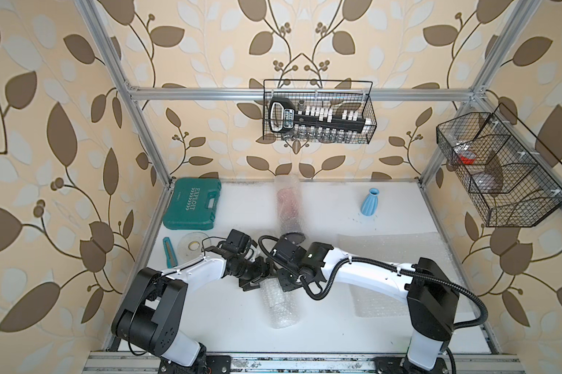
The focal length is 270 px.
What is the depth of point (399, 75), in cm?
89.6
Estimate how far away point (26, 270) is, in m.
0.58
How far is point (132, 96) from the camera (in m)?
0.94
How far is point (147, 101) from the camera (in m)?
0.98
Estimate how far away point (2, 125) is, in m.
0.54
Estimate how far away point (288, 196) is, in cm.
104.9
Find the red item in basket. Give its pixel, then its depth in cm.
(462, 160), 82.9 cm
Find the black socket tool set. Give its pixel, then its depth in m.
(311, 122), 0.862 m
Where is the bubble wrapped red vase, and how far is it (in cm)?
(289, 191), 105.9 cm
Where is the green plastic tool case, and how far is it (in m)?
(192, 203), 1.083 m
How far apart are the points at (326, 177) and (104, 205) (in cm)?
88.0
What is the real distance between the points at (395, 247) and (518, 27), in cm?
74.3
